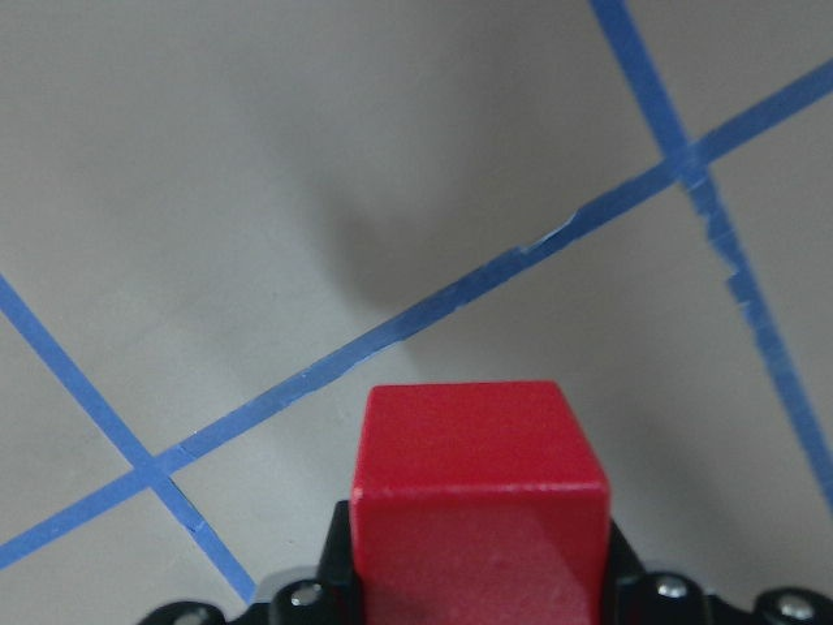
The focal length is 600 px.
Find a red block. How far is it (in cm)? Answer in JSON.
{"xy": [482, 498], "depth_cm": 11.4}
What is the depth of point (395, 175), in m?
0.215
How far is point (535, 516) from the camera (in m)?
0.116
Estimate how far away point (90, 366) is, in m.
0.239
